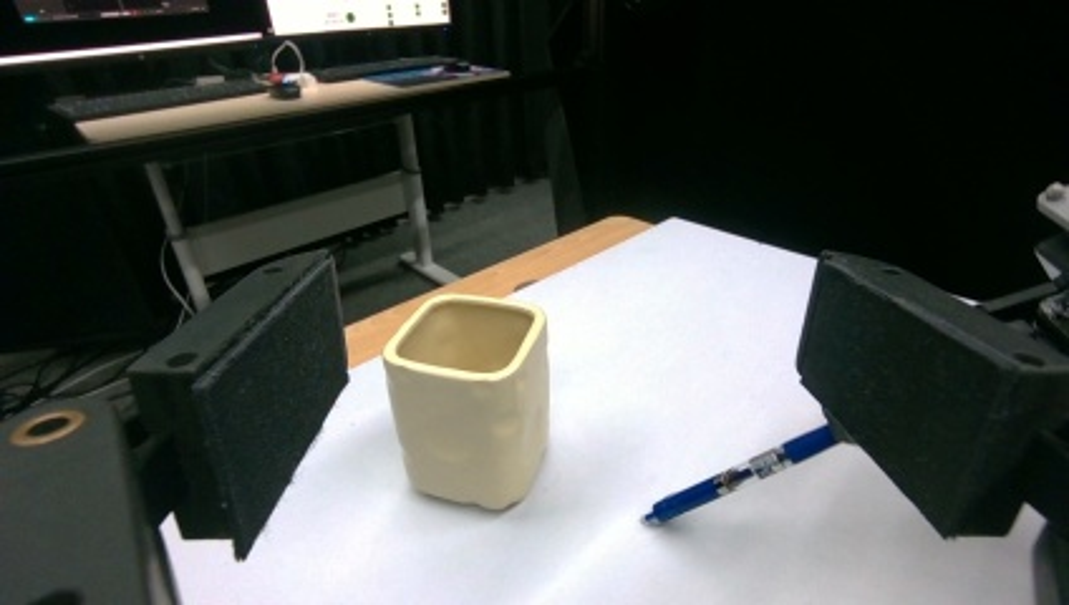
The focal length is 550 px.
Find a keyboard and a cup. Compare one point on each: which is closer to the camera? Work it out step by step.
Keyboard: at (94, 107), depth ≈ 117.0 cm
Cup: at (465, 356), depth ≈ 37.4 cm
Comparison: 37.4 < 117.0
Closer: cup
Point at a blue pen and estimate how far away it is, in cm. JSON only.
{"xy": [818, 439], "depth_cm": 27.1}
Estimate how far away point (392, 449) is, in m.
0.389
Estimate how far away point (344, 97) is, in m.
1.259
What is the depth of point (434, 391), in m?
0.295
